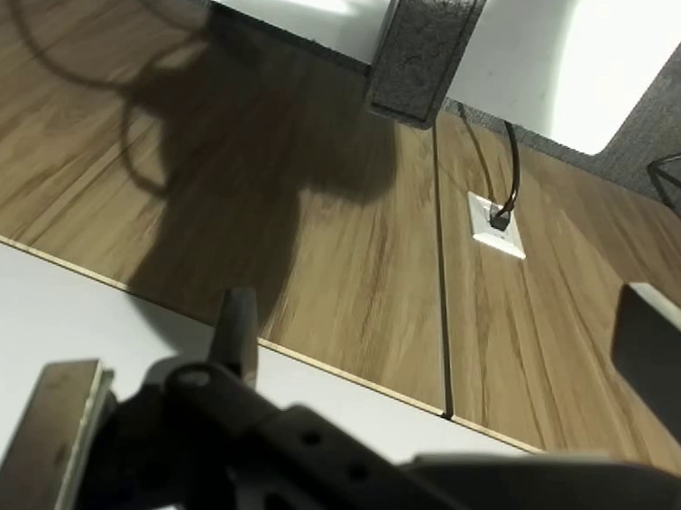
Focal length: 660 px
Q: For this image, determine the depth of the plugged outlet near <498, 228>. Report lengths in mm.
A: 1022 millimetres
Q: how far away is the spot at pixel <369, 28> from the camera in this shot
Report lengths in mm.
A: 443 millimetres
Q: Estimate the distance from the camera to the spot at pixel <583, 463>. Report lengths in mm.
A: 97 millimetres
